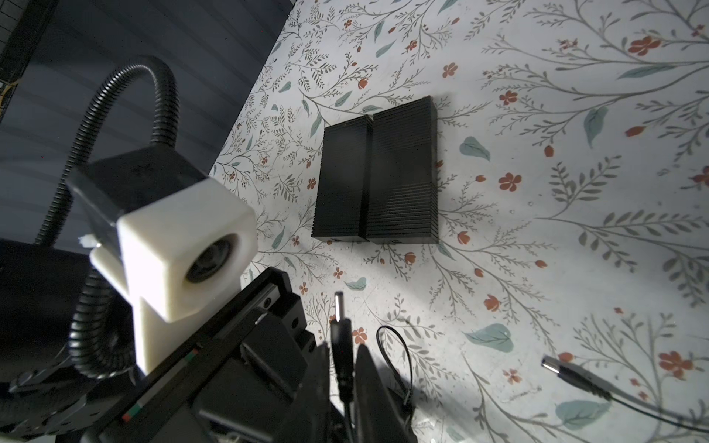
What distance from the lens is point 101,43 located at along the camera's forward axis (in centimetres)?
40.6

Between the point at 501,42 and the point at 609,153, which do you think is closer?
the point at 609,153

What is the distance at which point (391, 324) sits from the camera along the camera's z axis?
0.247 metres

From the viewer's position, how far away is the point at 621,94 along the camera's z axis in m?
0.194

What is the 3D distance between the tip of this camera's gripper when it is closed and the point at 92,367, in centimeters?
10.4

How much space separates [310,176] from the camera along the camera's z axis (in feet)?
1.193

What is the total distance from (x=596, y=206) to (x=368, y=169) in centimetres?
19.2

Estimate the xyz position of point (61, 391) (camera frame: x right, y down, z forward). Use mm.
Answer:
(-169, 99, 150)

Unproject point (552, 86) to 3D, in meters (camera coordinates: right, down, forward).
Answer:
(0.189, -0.108, 0.221)

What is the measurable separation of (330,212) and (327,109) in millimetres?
172

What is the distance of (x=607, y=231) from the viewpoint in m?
0.180

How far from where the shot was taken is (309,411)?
6.4 cm

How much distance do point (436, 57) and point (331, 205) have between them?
8.13 inches

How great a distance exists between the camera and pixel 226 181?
1.601ft

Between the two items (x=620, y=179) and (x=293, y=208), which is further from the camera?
(x=293, y=208)

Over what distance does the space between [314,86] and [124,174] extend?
1.260 ft

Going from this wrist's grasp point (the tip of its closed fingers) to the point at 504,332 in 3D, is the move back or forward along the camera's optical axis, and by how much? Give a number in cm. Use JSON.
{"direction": "forward", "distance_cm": 10.3}

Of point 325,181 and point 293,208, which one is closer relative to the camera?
point 325,181

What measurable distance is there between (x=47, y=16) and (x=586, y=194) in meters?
0.554

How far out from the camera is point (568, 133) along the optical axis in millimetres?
207

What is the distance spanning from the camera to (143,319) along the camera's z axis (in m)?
0.086

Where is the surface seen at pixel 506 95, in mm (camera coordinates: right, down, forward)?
(160, -110, 241)

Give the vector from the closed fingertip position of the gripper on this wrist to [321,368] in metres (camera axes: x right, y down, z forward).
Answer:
(-0.005, -0.005, -0.016)

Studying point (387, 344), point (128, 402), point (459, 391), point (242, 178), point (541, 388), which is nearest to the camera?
point (128, 402)

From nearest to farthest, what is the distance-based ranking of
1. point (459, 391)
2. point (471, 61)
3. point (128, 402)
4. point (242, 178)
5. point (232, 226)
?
point (232, 226)
point (128, 402)
point (459, 391)
point (471, 61)
point (242, 178)

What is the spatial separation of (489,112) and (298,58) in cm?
35.2

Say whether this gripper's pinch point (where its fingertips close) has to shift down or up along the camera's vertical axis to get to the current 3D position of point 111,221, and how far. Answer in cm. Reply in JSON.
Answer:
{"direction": "up", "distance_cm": 4.9}
